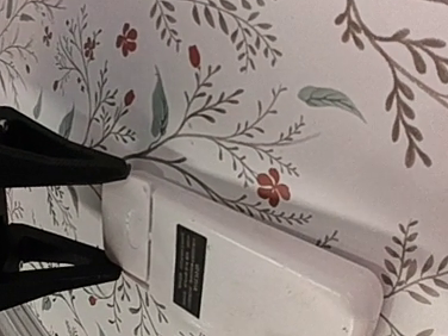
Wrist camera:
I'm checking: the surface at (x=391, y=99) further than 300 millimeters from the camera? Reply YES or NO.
NO.

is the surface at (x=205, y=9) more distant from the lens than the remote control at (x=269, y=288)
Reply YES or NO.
YES.

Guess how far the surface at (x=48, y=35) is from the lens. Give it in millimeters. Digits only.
247

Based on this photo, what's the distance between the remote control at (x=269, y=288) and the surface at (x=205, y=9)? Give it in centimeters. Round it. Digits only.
11

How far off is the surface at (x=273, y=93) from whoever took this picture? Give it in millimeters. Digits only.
142

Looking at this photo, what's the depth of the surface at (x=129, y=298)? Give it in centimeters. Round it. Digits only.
23

